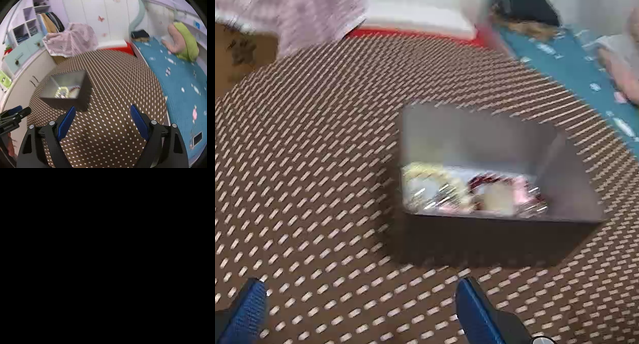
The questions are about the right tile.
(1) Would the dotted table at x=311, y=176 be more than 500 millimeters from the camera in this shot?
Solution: No.
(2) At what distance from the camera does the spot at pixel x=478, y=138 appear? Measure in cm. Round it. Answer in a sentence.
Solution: The spot at pixel x=478, y=138 is at a depth of 26 centimeters.
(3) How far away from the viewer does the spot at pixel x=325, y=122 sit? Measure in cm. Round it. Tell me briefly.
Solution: The depth of the spot at pixel x=325, y=122 is 30 centimeters.
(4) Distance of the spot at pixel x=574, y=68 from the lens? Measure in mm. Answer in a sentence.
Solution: Looking through the camera, the spot at pixel x=574, y=68 is about 1281 millimeters away.
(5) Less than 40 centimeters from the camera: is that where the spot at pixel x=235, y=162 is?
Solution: Yes.
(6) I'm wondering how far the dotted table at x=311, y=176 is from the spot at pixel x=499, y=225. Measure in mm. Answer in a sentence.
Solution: The Euclidean distance from the spot at pixel x=499, y=225 to the dotted table at x=311, y=176 measures 158 millimeters.
